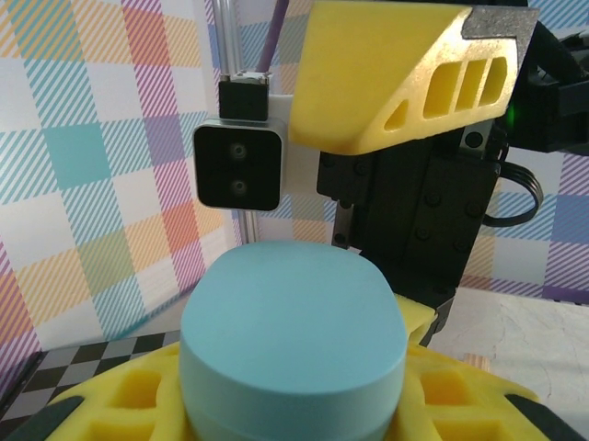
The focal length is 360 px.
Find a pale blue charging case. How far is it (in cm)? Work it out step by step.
Pixel: (293, 335)
Edges: (180, 341), (406, 341)
Size in pixels = 406 - 180 = 226 px
Physical size ~ 3.5 cm
Depth = focal length * physical size / size in pixels = 360 * 3.5 / 226 = 5.6 cm
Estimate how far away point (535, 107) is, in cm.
19.0
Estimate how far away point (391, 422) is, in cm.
5.6
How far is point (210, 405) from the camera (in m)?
0.05
